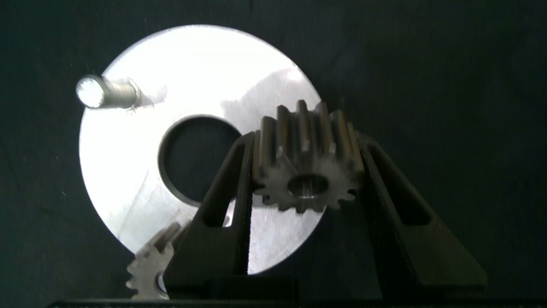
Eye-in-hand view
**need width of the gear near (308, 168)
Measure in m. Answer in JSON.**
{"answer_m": 0.037}

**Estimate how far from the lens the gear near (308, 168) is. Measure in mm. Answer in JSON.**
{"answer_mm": 93}

